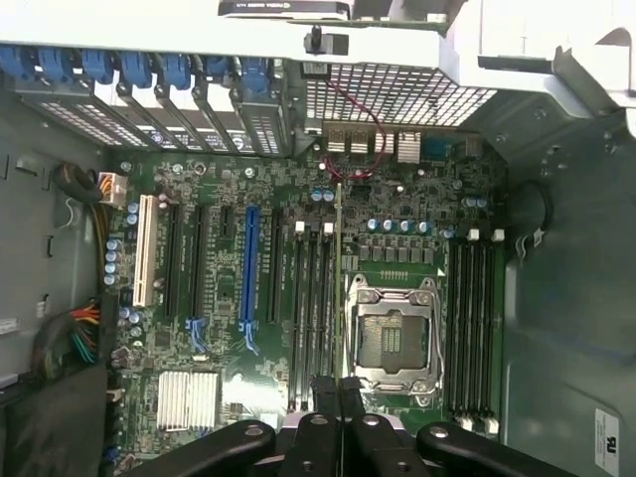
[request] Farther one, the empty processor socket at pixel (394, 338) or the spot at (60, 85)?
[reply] Farther: the empty processor socket at pixel (394, 338)
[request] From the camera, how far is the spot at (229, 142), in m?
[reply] The spot at (229, 142) sits about 0.284 m away.
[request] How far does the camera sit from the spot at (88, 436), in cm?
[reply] Its depth is about 26.3 cm.
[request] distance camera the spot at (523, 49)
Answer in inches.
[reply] The spot at (523, 49) sits about 7.4 in away.
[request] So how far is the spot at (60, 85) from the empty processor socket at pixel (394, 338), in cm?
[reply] About 27.5 cm.
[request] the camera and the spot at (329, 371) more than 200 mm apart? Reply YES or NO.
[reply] YES
